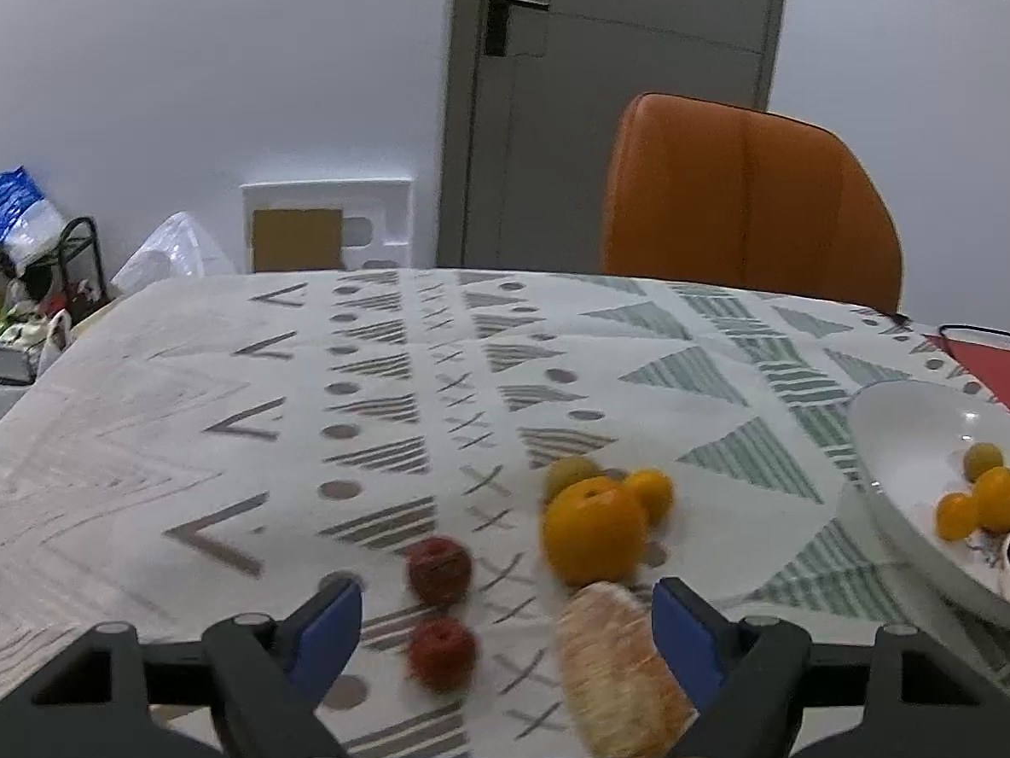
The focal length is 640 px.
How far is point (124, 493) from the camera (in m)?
0.255
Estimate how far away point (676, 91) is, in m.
1.512
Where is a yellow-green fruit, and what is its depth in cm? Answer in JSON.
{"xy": [579, 467], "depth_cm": 27.4}
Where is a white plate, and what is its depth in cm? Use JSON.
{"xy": [910, 428], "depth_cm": 33.3}
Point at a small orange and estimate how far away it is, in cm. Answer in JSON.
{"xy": [593, 521], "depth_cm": 23.5}
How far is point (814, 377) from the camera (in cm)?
40.4
